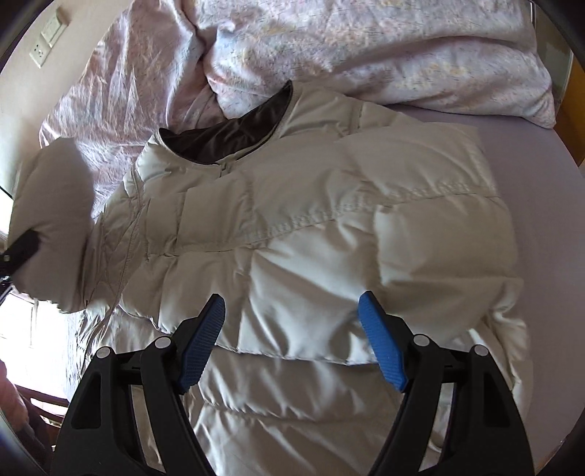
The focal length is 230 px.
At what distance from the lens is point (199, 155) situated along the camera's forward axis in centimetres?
27.8

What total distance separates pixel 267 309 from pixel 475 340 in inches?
5.29

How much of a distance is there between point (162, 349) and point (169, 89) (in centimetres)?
32.9

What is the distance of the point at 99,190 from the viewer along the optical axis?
328 millimetres

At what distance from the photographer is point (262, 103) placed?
0.252m

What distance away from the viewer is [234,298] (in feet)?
0.506

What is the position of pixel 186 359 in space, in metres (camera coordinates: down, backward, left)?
(0.042, -0.067, 0.038)

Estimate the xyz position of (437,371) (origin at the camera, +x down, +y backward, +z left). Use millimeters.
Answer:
(43, -54, -48)

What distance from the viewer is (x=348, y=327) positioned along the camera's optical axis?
0.121 metres

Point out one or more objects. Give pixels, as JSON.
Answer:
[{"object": "cream puffer jacket", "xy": [311, 227]}]

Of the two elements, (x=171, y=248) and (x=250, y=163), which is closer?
(x=171, y=248)

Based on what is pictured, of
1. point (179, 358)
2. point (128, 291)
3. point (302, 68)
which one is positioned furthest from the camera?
point (302, 68)

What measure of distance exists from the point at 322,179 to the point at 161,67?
0.961ft

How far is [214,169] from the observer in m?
0.271

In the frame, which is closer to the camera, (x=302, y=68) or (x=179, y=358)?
(x=179, y=358)

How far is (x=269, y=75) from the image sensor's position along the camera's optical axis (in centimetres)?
22.4

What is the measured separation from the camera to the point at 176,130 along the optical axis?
0.278 metres

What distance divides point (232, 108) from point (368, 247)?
0.259 m
